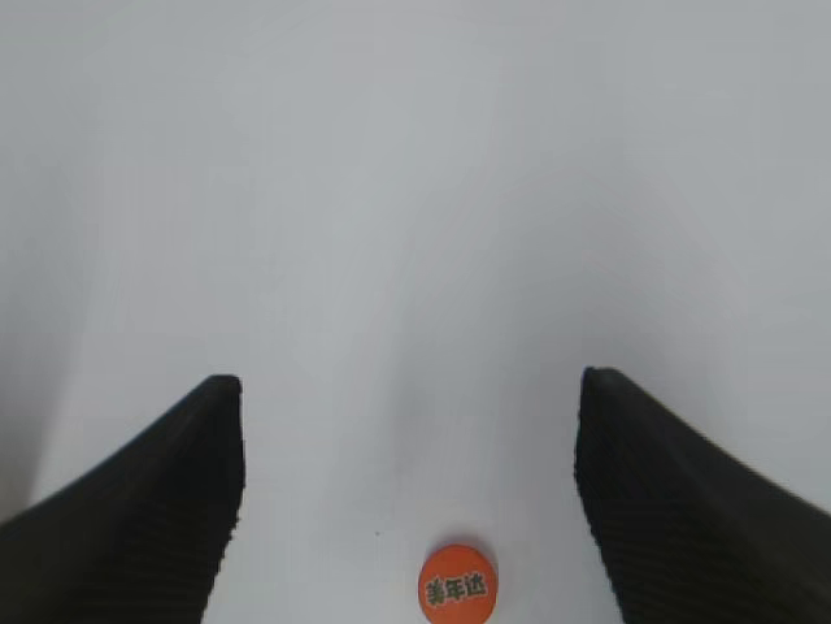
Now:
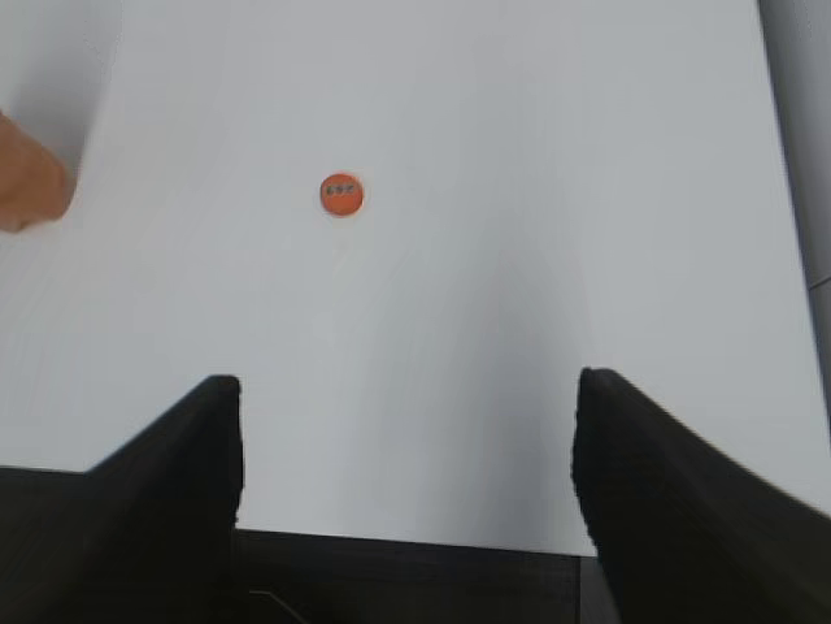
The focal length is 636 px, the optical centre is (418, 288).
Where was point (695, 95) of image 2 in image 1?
out of view
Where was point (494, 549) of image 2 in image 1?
out of view
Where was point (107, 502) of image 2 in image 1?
on the gripper
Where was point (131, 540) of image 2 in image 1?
on the gripper
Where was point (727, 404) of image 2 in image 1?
out of view
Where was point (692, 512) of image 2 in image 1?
on the gripper
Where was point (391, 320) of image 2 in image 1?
out of view
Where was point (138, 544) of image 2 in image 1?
on the gripper
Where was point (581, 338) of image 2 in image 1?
out of view
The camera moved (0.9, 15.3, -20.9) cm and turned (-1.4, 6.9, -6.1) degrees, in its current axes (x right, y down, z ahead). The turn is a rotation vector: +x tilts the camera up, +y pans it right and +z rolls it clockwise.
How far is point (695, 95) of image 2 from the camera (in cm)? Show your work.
Match in image 1: out of view, so can't triangulate
Estimated depth ≈ 49.3 cm
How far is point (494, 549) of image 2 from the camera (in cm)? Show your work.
Match in image 1: out of view, so can't triangulate
Estimated depth ≈ 39.4 cm
